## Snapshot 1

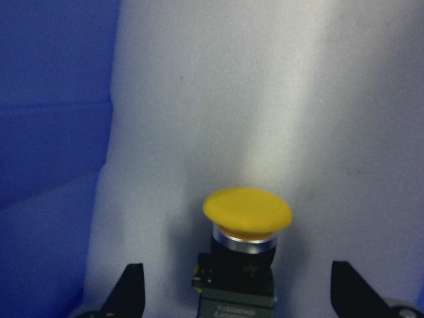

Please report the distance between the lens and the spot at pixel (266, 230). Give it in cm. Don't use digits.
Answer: Thirteen centimetres.
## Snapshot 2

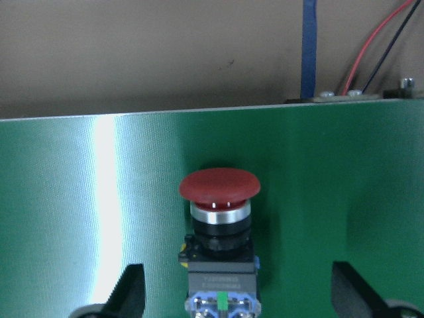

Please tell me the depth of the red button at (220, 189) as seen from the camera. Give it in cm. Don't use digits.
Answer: Fourteen centimetres.
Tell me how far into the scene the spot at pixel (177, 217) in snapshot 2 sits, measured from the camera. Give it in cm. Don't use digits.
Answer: Seventeen centimetres.
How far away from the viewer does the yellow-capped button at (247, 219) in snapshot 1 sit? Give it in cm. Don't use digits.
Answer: Thirteen centimetres.
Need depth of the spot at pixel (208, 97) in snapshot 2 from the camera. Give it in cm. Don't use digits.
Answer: Twenty-three centimetres.
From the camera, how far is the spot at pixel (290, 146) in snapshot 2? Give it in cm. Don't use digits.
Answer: Sixteen centimetres.
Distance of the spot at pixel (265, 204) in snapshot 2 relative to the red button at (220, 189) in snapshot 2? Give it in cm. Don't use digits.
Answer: Four centimetres.
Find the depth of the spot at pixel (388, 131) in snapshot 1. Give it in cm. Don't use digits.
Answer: Fourteen centimetres.
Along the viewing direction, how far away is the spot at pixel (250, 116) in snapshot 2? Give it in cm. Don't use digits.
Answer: Sixteen centimetres.
